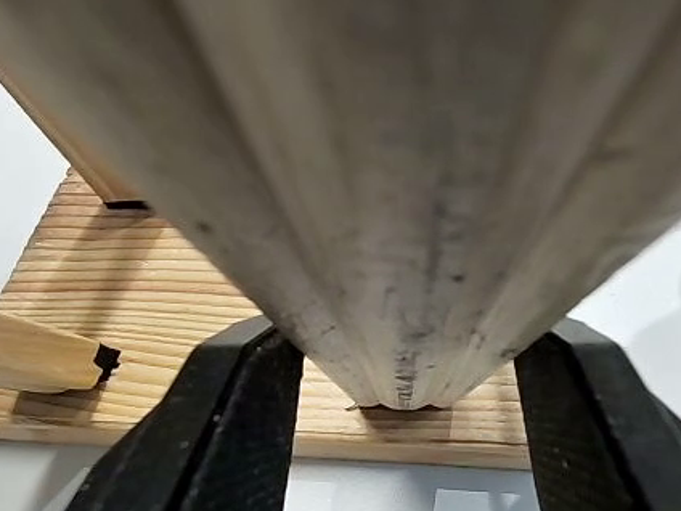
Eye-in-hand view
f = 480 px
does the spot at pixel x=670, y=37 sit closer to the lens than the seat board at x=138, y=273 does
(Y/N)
Y
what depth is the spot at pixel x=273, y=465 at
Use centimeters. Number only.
7.8
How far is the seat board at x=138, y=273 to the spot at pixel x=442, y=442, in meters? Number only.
0.140
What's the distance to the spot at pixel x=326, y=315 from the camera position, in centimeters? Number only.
6.5
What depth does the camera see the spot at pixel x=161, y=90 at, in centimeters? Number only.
3.8
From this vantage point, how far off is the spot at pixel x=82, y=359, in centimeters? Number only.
17.4
